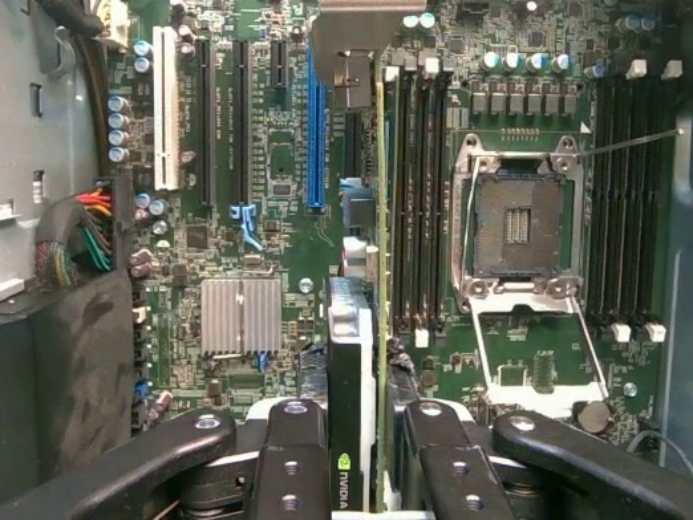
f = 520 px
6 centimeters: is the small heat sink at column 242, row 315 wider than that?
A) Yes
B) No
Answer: B
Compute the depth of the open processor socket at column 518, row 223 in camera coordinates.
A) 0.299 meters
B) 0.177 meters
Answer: A
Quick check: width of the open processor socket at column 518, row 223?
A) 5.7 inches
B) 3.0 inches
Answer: B
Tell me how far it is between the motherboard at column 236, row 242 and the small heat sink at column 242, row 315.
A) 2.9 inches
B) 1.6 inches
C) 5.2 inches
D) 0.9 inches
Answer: B
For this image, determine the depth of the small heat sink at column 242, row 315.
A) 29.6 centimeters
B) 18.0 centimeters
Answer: A
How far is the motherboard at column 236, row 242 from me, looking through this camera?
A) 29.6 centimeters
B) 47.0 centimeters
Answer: A
